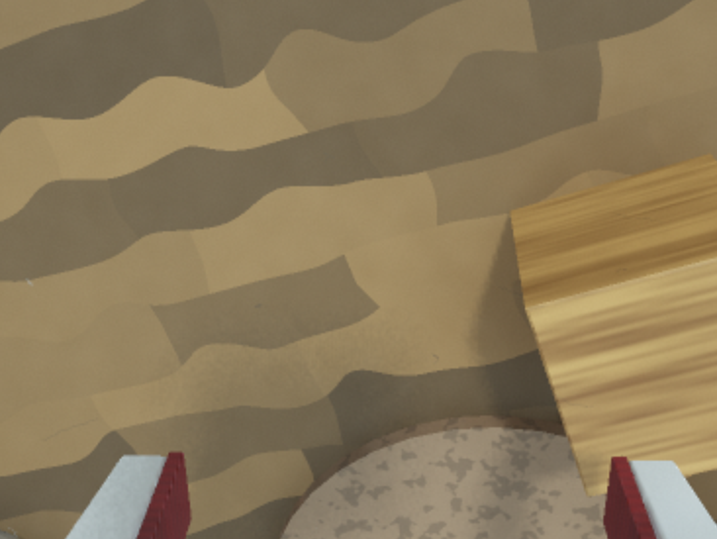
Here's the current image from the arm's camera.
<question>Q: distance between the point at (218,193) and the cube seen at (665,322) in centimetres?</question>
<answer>8.3 centimeters</answer>
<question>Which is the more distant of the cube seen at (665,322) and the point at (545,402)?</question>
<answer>the point at (545,402)</answer>
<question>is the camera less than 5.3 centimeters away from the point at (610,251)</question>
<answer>no</answer>
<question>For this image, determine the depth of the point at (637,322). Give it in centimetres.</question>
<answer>12.2 centimeters</answer>
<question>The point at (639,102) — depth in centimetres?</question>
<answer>14.3 centimeters</answer>
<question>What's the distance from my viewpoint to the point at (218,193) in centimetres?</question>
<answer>16.0 centimeters</answer>
